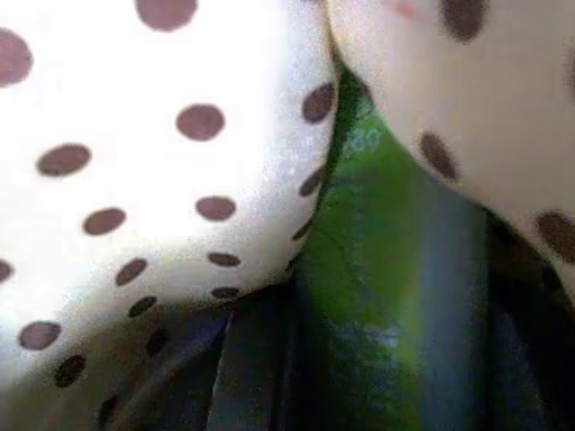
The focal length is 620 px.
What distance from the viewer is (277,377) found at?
0.220ft

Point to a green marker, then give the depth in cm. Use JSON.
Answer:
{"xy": [363, 203], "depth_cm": 7.1}

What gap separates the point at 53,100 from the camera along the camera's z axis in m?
0.059

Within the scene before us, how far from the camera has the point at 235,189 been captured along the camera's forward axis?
7.1 cm

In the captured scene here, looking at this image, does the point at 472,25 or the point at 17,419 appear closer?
the point at 472,25

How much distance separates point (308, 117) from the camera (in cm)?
7.0

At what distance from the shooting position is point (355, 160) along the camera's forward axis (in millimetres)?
74

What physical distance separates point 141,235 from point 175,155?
0.038ft

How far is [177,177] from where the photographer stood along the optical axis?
0.067 metres

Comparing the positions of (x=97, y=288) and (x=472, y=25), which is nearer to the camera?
(x=472, y=25)

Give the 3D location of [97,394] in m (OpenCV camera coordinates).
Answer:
(-0.025, 0.024, 0.083)

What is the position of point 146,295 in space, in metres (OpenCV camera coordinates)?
(-0.018, 0.010, 0.081)

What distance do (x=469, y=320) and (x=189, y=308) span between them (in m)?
0.036

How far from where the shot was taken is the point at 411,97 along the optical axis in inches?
2.30

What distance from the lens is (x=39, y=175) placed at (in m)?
0.063

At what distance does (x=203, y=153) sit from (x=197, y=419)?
2.8cm
